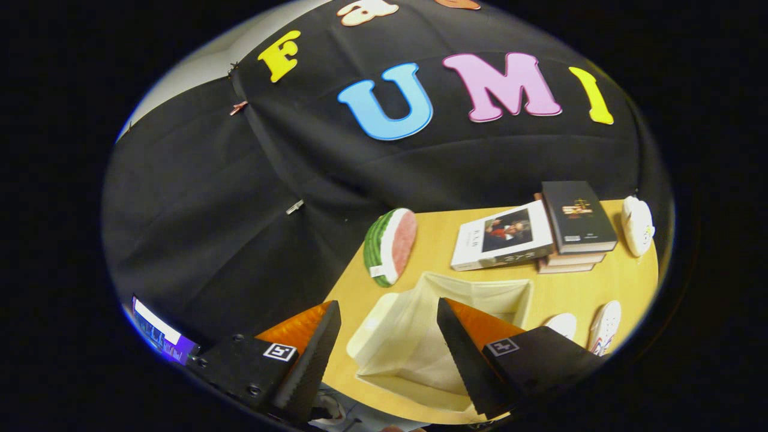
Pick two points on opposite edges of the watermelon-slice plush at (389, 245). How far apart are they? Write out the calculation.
Real size: about 14.7 cm
Edges: (365, 237), (410, 252)
Apparent size = sqrt((410 - 365)^2 + (252 - 237)^2) = 47 px
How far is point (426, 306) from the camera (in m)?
0.36
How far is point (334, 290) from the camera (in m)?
0.65
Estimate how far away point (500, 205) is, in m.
0.72
